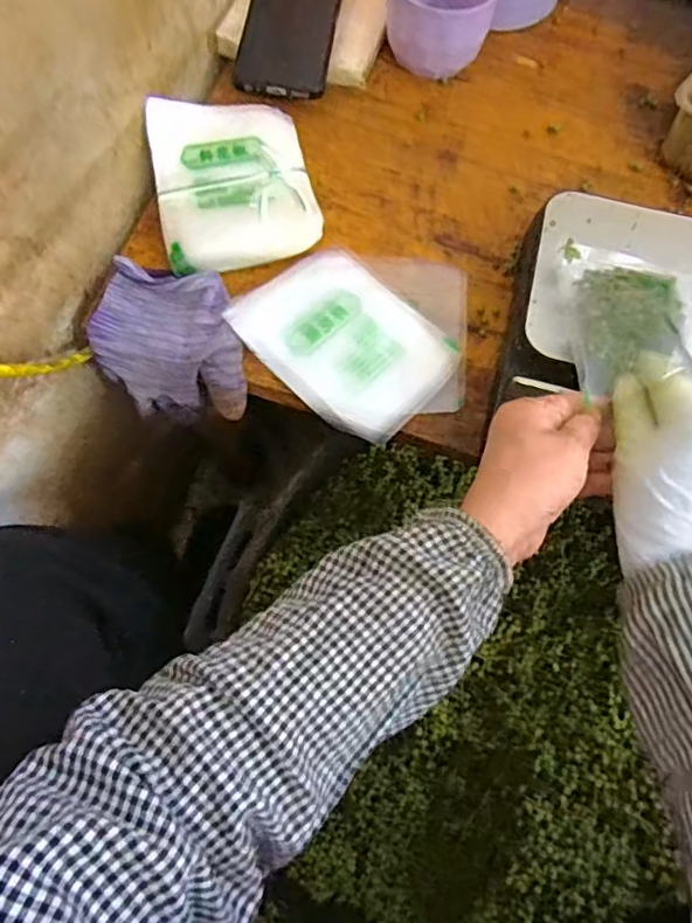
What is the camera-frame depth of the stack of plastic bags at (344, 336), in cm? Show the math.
Opposite edges: (223, 316), (465, 316)
Real span across the view ≈ 17.3 cm
Apparent span = 465 - 223 = 242 px
Focal length ≈ 650 px
Depth = focal length * real span / apparent span = 650 * 17.3 / 242 = 46.5 cm
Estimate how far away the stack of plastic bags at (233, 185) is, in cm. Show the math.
Opposite edges: (156, 200), (317, 200)
Real span across the view ≈ 12.3 cm
Apparent span = 317 - 156 = 161 px
Depth = focal length * real span / apparent span = 650 * 12.3 / 161 = 49.7 cm
